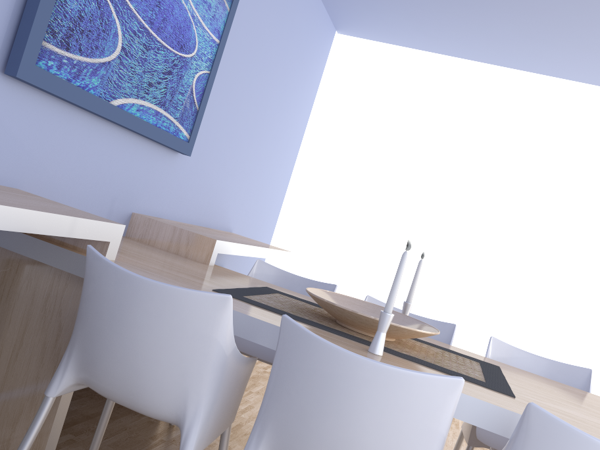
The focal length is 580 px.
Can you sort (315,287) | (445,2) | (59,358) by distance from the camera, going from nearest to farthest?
(59,358) < (315,287) < (445,2)

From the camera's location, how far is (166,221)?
293 cm

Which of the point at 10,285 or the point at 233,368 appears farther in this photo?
the point at 10,285

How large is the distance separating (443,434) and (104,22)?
1.80 m

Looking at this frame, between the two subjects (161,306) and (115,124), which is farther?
(115,124)

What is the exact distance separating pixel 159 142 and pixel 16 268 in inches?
38.0

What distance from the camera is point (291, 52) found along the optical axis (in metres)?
4.11

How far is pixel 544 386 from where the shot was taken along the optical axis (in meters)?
2.11

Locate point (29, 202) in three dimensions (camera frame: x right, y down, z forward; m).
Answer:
(-0.79, -0.07, 1.70)

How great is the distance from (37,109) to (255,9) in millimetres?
1733

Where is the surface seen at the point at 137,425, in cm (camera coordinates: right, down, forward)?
(-69, 85, 248)

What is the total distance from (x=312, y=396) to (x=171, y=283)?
2.21 ft

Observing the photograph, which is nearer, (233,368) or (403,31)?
(233,368)

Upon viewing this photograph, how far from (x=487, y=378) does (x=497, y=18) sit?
276 centimetres

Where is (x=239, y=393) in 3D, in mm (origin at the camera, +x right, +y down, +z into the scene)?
(-177, 489, 1703)

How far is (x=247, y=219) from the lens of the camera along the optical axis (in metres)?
4.25

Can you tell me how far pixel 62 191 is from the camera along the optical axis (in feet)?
7.51

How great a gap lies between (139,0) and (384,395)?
1803mm

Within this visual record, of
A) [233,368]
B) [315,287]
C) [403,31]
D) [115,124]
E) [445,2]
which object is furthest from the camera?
[403,31]

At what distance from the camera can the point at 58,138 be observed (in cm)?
219

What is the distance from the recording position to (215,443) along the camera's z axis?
2.54 meters

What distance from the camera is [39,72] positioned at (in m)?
1.91

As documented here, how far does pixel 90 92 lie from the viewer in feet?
7.13
